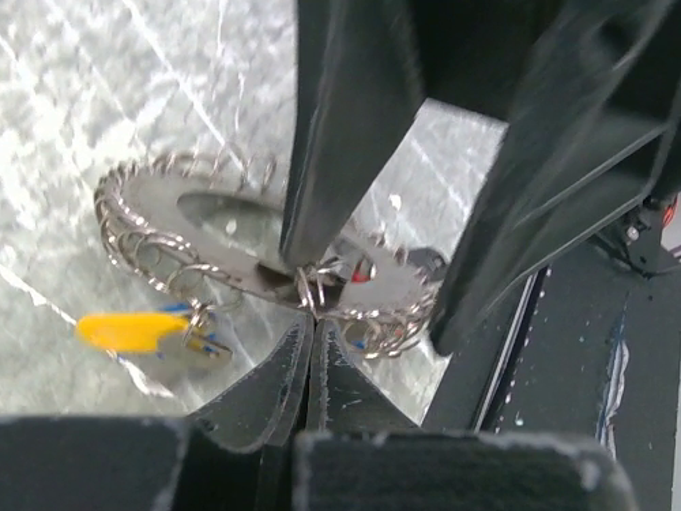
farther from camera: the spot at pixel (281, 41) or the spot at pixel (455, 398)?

the spot at pixel (281, 41)

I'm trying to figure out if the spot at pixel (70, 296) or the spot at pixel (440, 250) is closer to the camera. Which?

the spot at pixel (70, 296)

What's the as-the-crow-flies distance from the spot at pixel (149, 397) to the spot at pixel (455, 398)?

153 mm

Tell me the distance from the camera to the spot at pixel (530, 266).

143 mm

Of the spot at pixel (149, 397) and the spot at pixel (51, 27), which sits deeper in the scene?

the spot at pixel (51, 27)

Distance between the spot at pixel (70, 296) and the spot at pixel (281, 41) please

220 mm

